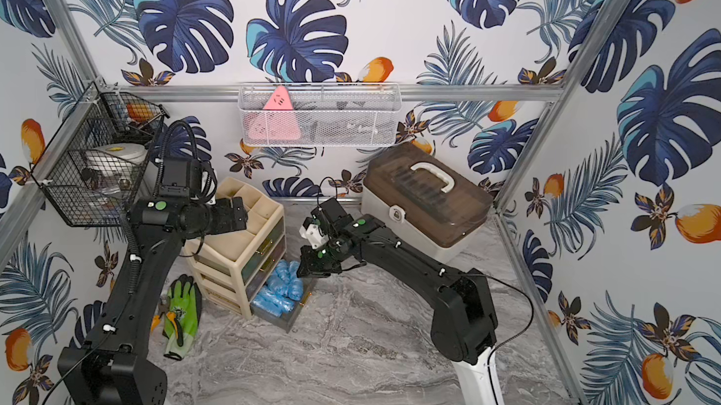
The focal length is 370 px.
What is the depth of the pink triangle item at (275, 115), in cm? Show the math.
Opposite edges: (275, 90), (275, 140)
Actual size ≈ 11.9 cm
Size in pixels = 140 − 90 = 50 px
Depth = focal length × actual size ÷ size in pixels = 370 × 11.9 ÷ 50 = 88.1 cm
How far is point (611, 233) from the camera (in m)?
0.82
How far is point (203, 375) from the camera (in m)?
0.88
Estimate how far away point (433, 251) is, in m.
0.97
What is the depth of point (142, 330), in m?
0.52
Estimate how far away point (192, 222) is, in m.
0.58
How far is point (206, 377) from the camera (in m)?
0.88
